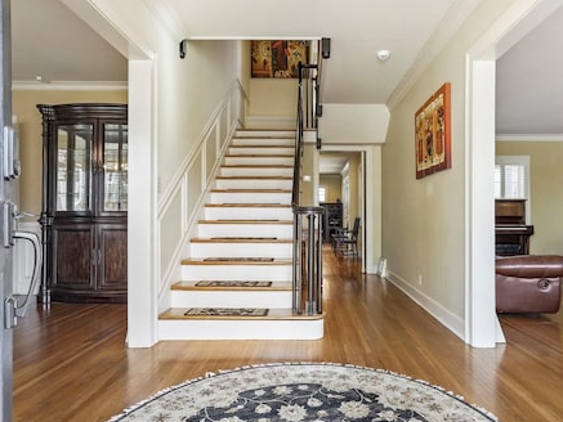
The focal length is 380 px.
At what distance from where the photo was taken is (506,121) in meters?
6.39

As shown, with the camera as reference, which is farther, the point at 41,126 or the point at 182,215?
the point at 41,126

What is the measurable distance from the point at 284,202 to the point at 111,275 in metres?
2.15

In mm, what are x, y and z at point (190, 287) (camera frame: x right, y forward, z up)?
(-786, 3364, -674)

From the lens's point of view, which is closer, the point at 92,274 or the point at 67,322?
the point at 67,322

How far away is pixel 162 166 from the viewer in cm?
327

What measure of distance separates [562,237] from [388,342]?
664 cm

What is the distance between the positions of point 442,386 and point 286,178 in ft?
11.3

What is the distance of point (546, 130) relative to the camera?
7.00 m

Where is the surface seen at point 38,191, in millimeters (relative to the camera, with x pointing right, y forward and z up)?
(-3041, 5053, 243)

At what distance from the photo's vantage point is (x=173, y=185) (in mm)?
3492

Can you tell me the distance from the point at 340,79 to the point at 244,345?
3.36 m

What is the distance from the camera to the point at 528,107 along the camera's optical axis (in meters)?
5.55

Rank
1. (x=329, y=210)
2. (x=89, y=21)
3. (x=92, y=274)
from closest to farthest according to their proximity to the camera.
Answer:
1. (x=89, y=21)
2. (x=92, y=274)
3. (x=329, y=210)

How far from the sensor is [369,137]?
612 cm

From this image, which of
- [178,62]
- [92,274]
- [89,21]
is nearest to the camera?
[89,21]

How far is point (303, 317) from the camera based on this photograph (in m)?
2.99

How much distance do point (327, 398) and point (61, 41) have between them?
13.4 ft

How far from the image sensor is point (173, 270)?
3449 mm

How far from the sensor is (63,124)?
4.61 metres

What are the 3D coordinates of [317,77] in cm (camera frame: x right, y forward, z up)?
(49, 496, 174)

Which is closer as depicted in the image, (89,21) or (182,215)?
(89,21)

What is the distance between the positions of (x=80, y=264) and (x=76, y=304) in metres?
0.45
